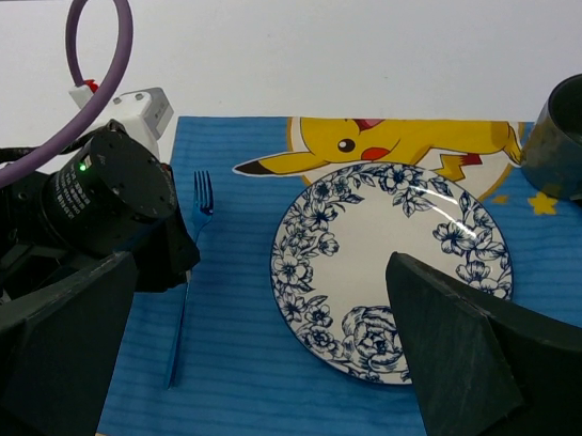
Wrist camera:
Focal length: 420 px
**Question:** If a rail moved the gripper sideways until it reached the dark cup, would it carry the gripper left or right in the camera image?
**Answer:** Right

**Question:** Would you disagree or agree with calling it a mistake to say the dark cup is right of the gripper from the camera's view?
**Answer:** Disagree

